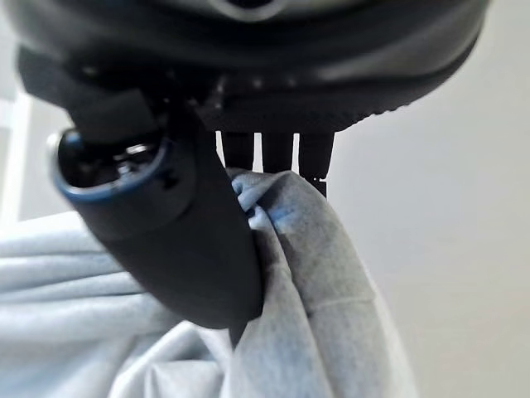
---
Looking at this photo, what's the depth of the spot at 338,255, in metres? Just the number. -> 0.087
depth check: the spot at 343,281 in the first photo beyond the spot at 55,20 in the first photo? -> Yes.
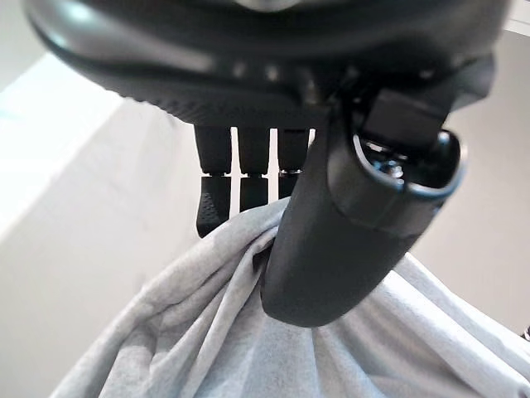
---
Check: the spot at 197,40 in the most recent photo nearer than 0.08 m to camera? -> Yes.
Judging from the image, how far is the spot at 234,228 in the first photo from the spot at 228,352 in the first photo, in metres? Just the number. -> 0.058
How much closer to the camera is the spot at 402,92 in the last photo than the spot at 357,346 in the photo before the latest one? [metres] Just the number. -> 0.033
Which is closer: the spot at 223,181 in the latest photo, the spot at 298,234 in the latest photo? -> spot at 298,234 in the latest photo
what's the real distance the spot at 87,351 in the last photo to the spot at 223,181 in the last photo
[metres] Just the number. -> 0.093
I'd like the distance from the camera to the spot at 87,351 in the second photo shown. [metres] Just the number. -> 0.103
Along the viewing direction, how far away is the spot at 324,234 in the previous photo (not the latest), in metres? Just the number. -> 0.089
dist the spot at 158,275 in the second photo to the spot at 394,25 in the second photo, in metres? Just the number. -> 0.105
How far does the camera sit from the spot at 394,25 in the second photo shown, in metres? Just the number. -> 0.041
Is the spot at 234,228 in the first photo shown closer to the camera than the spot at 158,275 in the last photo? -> Yes.
